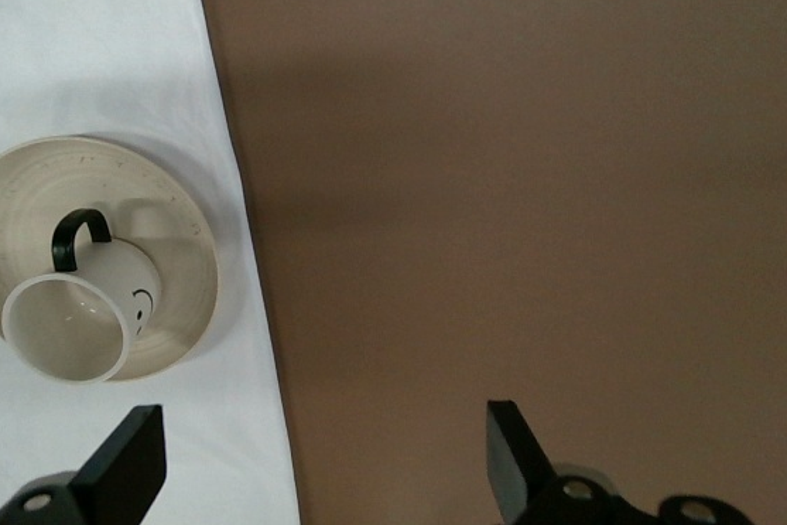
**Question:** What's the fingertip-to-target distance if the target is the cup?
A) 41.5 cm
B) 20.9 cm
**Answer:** A

